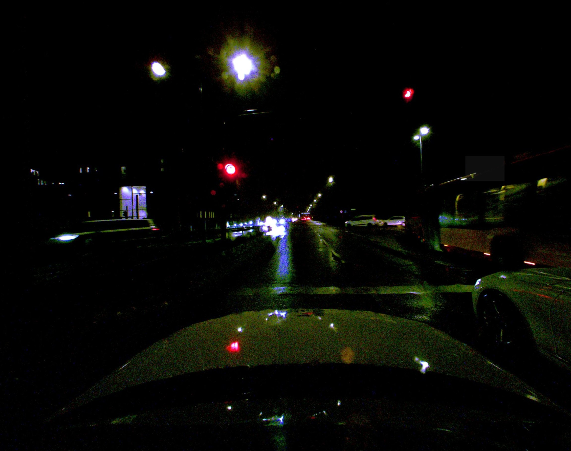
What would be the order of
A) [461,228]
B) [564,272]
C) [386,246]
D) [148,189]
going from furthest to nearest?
1. [148,189]
2. [386,246]
3. [461,228]
4. [564,272]

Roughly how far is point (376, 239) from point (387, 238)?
89cm

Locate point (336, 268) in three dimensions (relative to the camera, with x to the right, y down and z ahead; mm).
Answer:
(1563, 1300, 7294)

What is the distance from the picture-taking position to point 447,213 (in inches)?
339

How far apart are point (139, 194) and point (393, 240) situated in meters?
28.9

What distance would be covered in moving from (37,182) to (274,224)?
47254 mm

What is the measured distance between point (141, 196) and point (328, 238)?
80.0 ft

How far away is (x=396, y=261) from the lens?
8075 millimetres

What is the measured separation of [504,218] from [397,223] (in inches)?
1185

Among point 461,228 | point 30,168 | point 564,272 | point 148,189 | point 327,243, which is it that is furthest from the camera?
point 148,189

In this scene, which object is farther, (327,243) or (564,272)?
(327,243)

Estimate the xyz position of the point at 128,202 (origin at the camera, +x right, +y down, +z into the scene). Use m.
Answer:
(-18.24, -2.74, 29.29)

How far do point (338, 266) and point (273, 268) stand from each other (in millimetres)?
2070

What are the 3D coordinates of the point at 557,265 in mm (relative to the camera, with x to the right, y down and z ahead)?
(3325, 481, 2720)

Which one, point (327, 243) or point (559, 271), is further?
point (327, 243)

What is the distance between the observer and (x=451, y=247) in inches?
323

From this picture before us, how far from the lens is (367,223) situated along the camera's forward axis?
108 feet

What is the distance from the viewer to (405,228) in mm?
19216

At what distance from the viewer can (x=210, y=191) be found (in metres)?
63.3

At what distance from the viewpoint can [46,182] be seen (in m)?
3.26

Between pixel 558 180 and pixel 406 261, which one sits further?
pixel 406 261

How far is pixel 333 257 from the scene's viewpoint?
9.29m

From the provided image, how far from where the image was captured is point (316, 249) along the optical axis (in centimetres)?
1206
